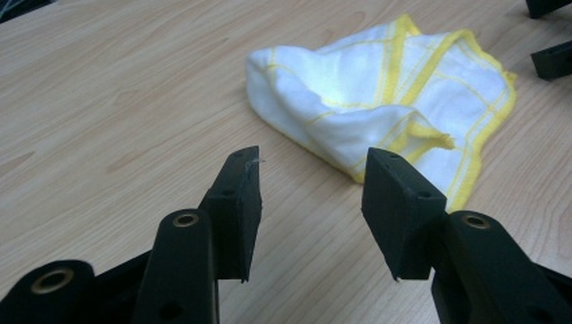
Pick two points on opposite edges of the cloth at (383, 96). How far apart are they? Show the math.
Physical size ≈ 16.6 cm
Endpoints: (251, 53), (493, 132)
Size in the image = √((493 − 251)² + (132 − 53)²) = 255 px
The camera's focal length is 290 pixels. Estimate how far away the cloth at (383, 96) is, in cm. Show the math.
Distance from the camera = focal length × physical size ÷ size in the image = 290 × 16.6 ÷ 255 = 18.9 cm
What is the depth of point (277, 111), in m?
0.192
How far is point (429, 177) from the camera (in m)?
0.167
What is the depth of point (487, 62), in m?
0.205
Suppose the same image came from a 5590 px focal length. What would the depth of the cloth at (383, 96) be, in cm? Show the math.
Distance from the camera = focal length × physical size ÷ size in the image = 5590 × 16.6 ÷ 255 = 363.9 cm
